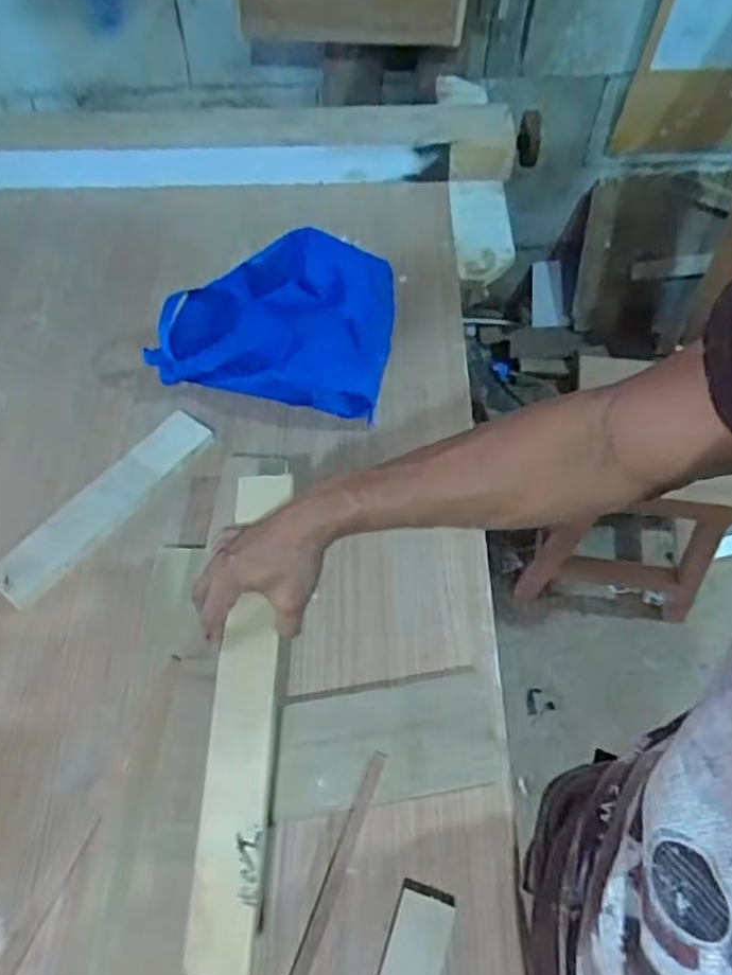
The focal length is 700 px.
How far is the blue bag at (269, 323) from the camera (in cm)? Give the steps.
Opposite edges: (164, 301), (391, 344)
Actual size ~ 29.9 cm
Size in pixels = sqrt((391 - 164)**2 + (344 - 301)**2) = 231 px
Depth = focal length * actual size / size in pixels = 700 * 29.9 / 231 = 90.6 cm
